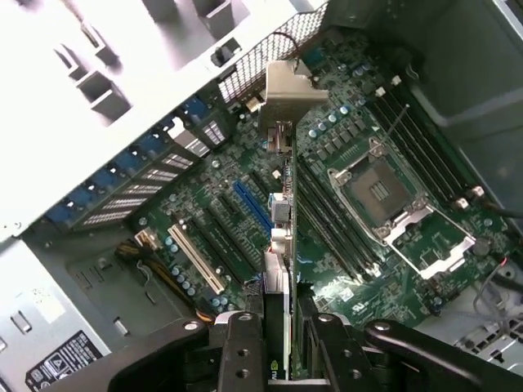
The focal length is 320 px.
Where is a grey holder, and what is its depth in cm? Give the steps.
Pixel: (108, 102)
Edges: (90, 105), (114, 86)
Apparent size = √((114 - 90)² + (105 - 86)²) = 31 px
Physical size ≈ 3.1 cm
Distance from the camera = focal length · physical size / apparent size = 320 · 3.1 / 31 = 32.0 cm
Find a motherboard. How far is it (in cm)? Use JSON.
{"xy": [377, 167], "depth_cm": 34.2}
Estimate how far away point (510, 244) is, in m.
0.34
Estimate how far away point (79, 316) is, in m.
0.20
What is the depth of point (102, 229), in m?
0.30
